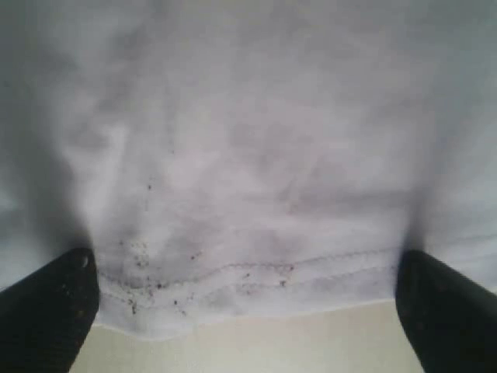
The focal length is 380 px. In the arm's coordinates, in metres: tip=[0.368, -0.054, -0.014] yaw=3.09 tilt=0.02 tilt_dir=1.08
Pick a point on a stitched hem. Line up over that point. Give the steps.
Stitched hem: pixel (250, 285)
Going straight down, the gripper lands at: (245, 274)
Offset right in the image ≈ 0.002 m
Offset up in the image ≈ -0.002 m
Image right, in the arm's axes = (cos(yaw), sin(yaw)) = (cos(3.09), sin(3.09)) = (-0.999, 0.052)
Image up, in the arm's axes = (-sin(yaw), cos(yaw)) = (-0.052, -0.999)
Move = offset right × image right + offset up × image up = 0.002 × (-0.999, 0.052) + (-0.002) × (-0.052, -0.999) = (-0.002, 0.002) m
Target = tip + move = (0.368, -0.054) + (-0.002, 0.002) = (0.366, -0.052) m
Distance to move = √((-0.002)² + 0.002²) = 0.003 m
Already lined up (within 0.02 m)? 0.003 < 0.02, so yes
